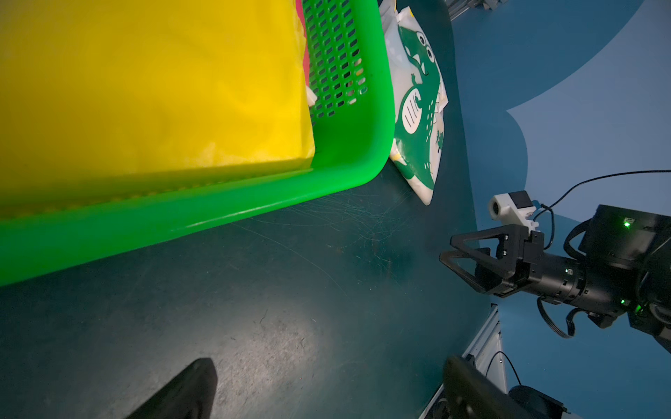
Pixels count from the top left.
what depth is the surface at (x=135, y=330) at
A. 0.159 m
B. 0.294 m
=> A
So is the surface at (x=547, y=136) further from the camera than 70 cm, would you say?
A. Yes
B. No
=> B
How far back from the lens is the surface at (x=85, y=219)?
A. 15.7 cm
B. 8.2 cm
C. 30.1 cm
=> B
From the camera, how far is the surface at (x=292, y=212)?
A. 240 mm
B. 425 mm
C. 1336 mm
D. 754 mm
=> A
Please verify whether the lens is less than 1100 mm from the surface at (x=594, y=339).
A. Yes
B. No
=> A
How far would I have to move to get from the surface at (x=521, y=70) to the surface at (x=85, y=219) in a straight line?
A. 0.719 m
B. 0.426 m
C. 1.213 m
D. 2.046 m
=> A
